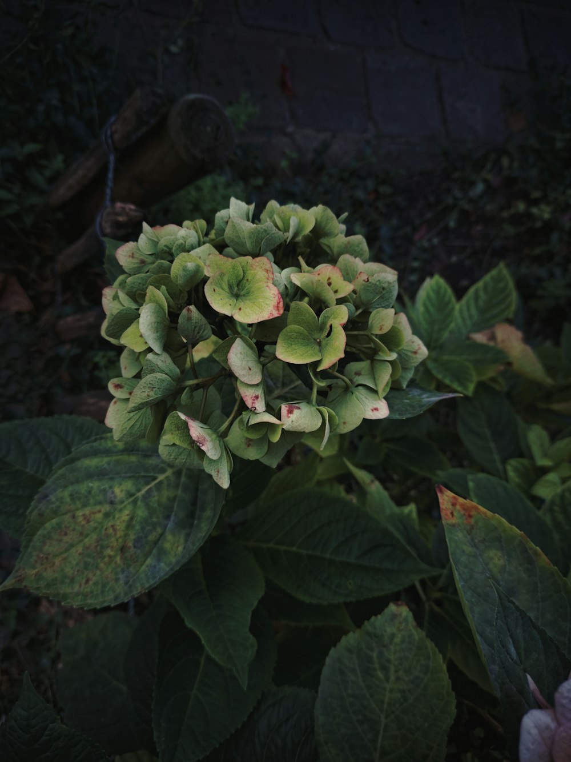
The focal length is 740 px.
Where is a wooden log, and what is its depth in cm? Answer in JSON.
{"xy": [164, 157], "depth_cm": 95.9}
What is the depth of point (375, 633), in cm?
55.2
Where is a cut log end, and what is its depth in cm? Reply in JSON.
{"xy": [201, 131], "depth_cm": 92.4}
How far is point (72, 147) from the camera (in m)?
1.224
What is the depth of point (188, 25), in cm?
141.1
